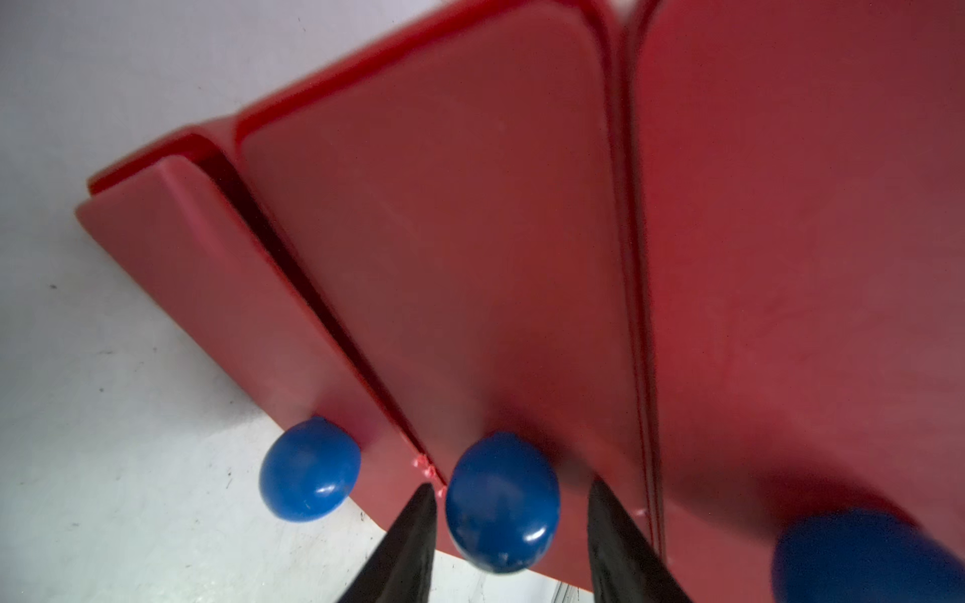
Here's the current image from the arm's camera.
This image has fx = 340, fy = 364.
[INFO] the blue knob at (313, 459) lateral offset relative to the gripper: left: 6 centimeters
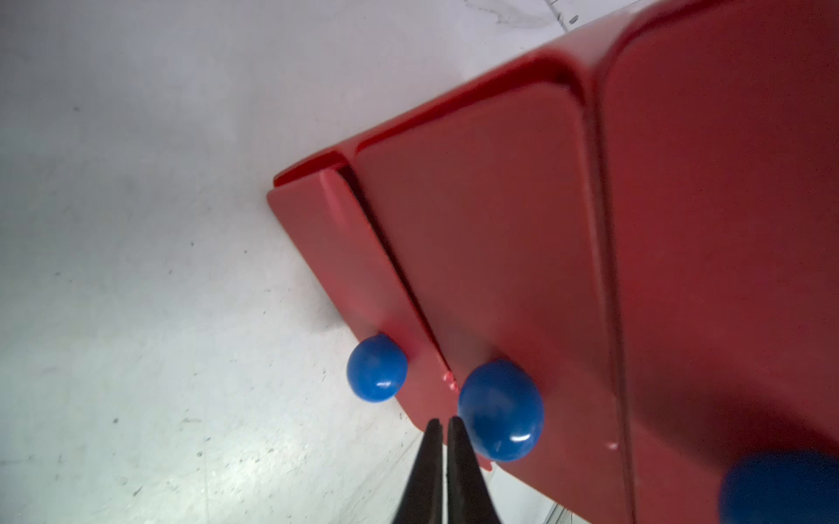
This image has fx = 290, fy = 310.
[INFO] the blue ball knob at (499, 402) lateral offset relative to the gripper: right: 2 centimeters
